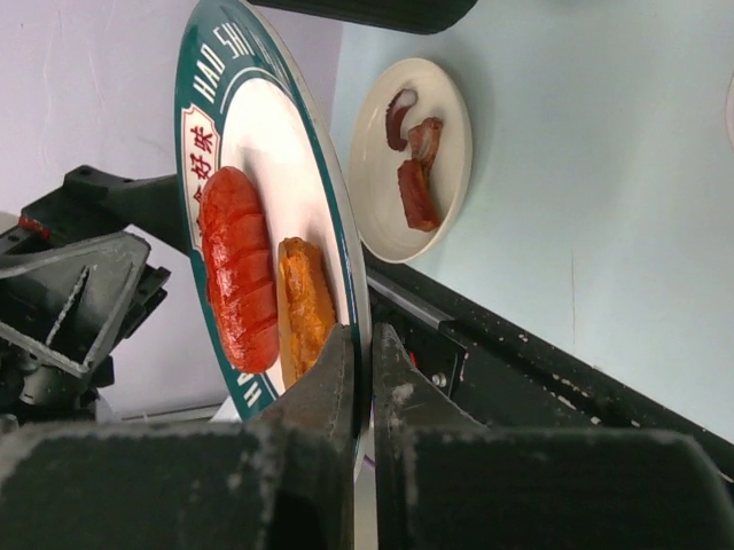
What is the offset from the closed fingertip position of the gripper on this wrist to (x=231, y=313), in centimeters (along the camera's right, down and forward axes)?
(-5.8, -0.1, 6.1)

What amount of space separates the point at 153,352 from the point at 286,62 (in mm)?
689

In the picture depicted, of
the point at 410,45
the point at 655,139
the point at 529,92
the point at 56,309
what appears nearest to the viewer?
the point at 56,309

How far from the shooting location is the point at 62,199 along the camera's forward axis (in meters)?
0.33

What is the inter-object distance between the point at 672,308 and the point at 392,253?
270mm

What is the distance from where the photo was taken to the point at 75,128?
1.926ft

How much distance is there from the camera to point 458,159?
44.4 cm

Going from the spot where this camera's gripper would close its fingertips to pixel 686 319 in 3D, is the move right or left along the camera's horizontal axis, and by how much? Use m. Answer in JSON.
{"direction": "right", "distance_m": 0.188}

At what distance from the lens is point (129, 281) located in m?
0.24

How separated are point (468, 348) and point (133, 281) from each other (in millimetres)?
294

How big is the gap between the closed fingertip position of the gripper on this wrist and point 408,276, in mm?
387

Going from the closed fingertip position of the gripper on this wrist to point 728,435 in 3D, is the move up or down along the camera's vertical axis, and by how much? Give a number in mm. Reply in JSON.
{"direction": "down", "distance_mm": 72}

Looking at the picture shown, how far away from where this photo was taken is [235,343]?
0.21 meters

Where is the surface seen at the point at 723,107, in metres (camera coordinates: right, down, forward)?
(0.196, -0.092, 0.268)

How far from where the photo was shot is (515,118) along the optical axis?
1.292ft

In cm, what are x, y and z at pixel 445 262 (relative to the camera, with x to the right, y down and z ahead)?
(7.5, -1.2, 47.2)

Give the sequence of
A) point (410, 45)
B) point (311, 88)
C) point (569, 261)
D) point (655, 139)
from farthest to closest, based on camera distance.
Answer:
point (311, 88) > point (410, 45) > point (569, 261) > point (655, 139)

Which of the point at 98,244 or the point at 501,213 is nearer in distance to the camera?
the point at 98,244

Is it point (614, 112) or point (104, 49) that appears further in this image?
point (104, 49)

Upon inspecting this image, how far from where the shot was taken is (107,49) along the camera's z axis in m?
0.58

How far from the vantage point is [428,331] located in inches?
18.65

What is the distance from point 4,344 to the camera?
32.8cm

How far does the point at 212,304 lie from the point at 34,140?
0.50 m

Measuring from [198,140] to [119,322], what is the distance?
0.10m

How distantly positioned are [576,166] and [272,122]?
0.25 meters

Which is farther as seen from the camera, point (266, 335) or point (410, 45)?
point (410, 45)

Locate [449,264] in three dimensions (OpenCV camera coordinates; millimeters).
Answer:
(78, -10, 468)
